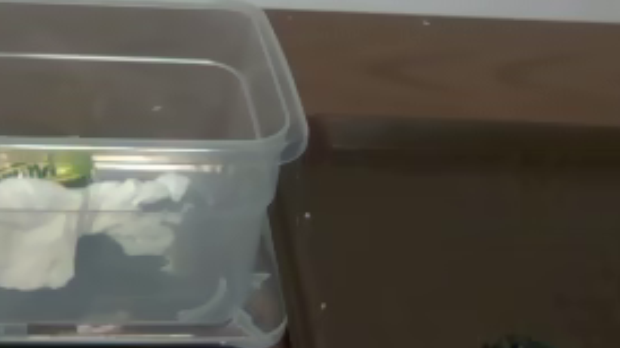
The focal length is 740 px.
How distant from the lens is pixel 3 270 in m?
0.273

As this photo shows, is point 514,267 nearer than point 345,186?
Yes

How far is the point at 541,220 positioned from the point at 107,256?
0.805 feet

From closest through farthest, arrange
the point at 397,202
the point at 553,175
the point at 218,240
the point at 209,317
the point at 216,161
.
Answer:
the point at 216,161 < the point at 218,240 < the point at 209,317 < the point at 397,202 < the point at 553,175

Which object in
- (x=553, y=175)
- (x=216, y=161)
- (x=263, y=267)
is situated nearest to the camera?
(x=216, y=161)

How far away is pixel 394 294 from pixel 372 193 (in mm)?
78

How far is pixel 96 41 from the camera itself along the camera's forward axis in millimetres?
353

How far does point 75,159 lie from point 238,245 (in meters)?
0.074

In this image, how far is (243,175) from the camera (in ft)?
0.857

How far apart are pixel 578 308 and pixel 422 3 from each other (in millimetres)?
340

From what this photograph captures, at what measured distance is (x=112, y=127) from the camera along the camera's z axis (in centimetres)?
38.7

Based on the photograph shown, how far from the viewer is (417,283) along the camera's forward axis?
36.3cm

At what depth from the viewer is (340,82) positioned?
524 millimetres

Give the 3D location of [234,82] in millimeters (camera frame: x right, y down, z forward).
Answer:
(-38, -46, 366)

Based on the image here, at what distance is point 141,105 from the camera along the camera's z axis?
0.381 m

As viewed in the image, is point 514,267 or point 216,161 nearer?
point 216,161

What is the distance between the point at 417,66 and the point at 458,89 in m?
0.036

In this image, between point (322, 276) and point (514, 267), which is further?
point (514, 267)

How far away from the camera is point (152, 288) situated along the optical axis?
11.44 inches

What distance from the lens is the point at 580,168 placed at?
1.546 feet

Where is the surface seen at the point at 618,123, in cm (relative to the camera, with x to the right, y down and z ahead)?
(19.8, -3.5, 53.2)

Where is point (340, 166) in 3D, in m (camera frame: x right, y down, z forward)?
(0.015, -0.005, 0.434)

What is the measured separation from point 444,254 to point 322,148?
0.328 feet
